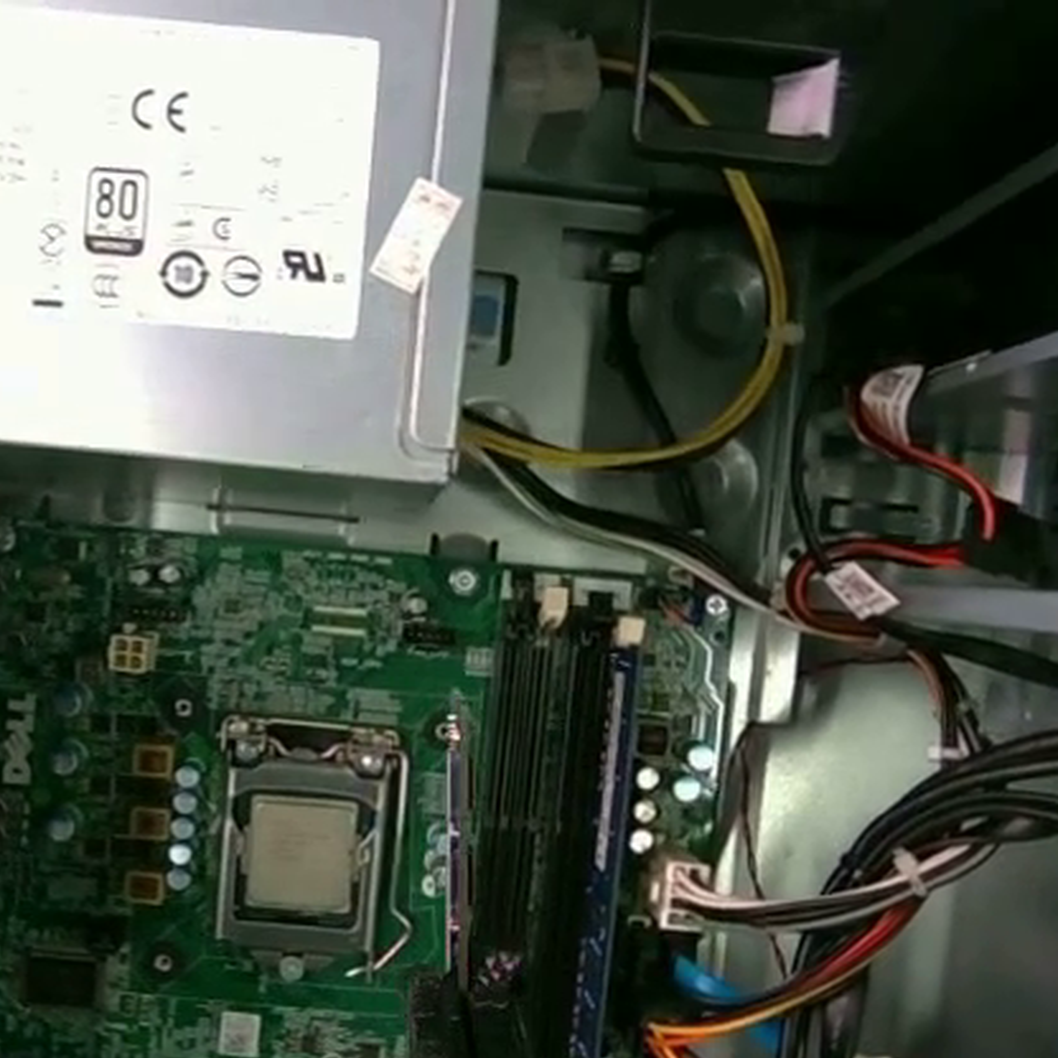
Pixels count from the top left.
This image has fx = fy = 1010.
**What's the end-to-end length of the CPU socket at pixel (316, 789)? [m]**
0.066 metres.

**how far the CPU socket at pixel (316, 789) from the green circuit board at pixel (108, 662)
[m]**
0.070 metres.

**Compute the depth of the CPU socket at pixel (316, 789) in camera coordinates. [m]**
0.285 metres.

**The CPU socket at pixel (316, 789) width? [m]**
0.046 metres.

